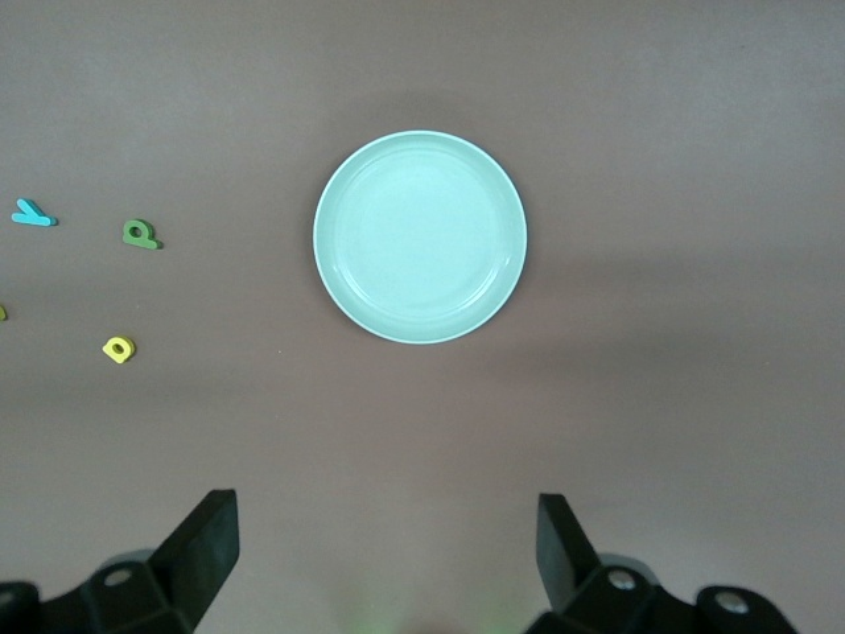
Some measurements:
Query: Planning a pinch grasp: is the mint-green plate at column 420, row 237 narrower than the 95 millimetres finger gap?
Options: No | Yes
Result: No
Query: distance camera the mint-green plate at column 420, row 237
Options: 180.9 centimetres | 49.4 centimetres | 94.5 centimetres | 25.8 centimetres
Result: 49.4 centimetres
